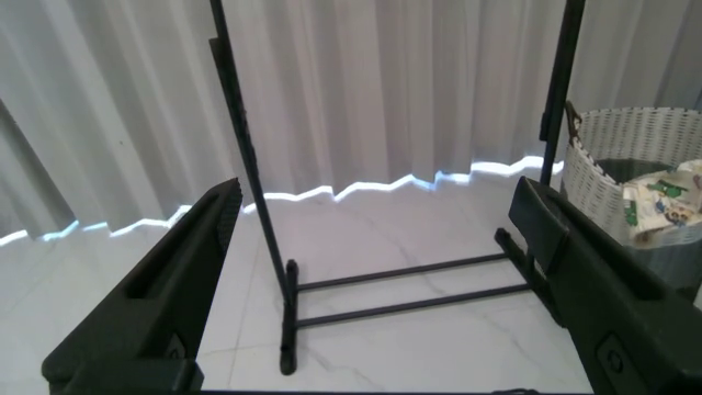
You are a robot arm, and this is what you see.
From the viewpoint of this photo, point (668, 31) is 1.33 metres away.
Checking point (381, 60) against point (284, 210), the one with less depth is point (381, 60).
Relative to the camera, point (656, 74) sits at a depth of 1.41 metres.
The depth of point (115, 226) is 1.45 metres.
